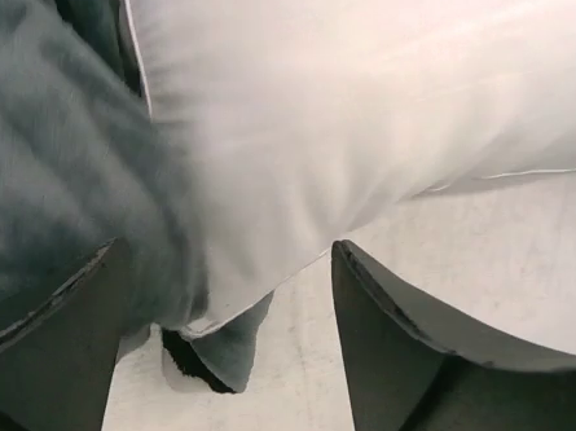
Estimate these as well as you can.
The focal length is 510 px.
In this photo, of the surface at 356,25 and the surface at 381,203, the one closer to the camera is the surface at 356,25.
